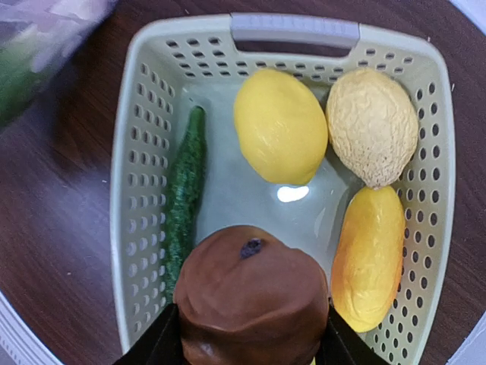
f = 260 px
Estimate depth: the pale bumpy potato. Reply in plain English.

Roughly 14.3 centimeters.

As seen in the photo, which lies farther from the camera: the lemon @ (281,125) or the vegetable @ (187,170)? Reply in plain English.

It would be the vegetable.

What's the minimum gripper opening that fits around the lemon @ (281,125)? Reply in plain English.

Best guess: 6.1 centimeters.

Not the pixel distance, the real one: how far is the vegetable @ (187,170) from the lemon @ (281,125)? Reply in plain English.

They're about 7.9 centimeters apart.

